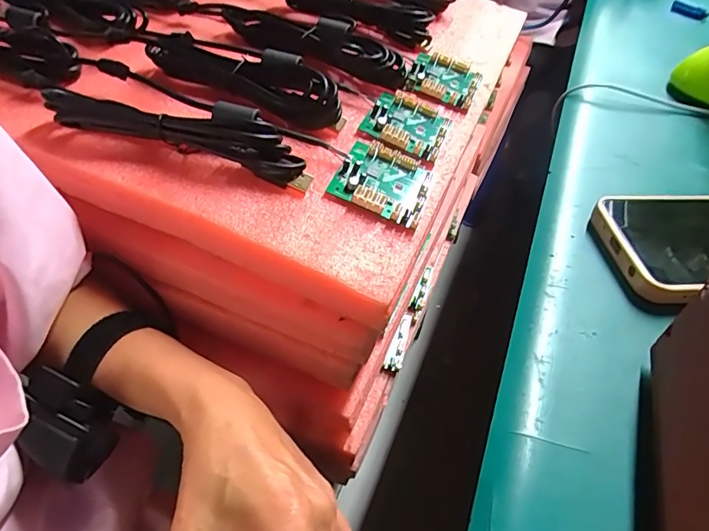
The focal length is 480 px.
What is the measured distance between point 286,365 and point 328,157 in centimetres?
14.0

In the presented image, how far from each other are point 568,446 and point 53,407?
248 millimetres

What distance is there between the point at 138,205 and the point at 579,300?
10.07 inches

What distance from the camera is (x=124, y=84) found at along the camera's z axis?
1.112ft

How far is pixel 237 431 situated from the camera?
22.1 cm

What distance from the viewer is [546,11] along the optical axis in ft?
3.824

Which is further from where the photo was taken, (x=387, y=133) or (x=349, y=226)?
(x=387, y=133)

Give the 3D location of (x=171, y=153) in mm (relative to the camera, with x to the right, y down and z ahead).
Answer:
(-114, -70, 296)

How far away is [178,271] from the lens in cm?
30.1

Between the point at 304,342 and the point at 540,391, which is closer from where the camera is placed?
the point at 540,391

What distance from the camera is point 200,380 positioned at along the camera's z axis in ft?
0.804

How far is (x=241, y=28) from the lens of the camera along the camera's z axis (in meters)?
0.402

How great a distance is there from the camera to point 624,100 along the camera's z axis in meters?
0.434

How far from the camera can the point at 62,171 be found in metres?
0.281

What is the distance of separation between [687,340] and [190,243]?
0.837ft

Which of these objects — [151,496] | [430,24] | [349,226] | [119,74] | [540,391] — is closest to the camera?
[540,391]

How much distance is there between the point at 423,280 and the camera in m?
0.463

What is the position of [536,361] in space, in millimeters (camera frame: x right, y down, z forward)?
(90, 48, 237)

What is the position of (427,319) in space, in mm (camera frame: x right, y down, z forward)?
(181, 133, 1180)

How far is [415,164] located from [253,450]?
0.203 metres

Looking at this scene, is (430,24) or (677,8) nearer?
(430,24)

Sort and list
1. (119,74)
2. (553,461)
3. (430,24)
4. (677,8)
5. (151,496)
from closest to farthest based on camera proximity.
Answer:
(553,461) < (119,74) < (151,496) < (430,24) < (677,8)
